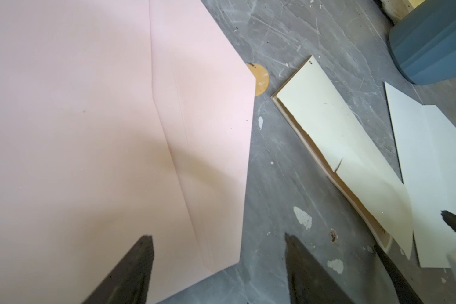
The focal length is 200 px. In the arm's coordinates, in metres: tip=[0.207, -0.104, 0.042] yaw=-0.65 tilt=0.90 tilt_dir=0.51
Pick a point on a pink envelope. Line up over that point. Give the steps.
Pink envelope: pixel (78, 44)
Where the gripper would land: (189, 237)
Offset right in the image ≈ -0.078 m
Offset up in the image ≈ 0.105 m
Image right, in the arm's axes = (cos(yaw), sin(yaw)) = (cos(-0.65), sin(-0.65)) = (0.796, -0.605)
Image up, in the arm's axes = (-sin(yaw), cos(yaw)) = (0.605, 0.796)
Move = offset right * image right + offset up * image up = -0.078 * (0.796, -0.605) + 0.105 * (0.605, 0.796) = (0.001, 0.131) m
Goal = tip + move = (0.207, -0.104) + (0.001, 0.131) = (0.208, 0.027) m
Distance to move = sqrt(0.001^2 + 0.131^2) = 0.131 m
Lined up before the move (within 0.02 m)? 0.131 >= 0.02, so no
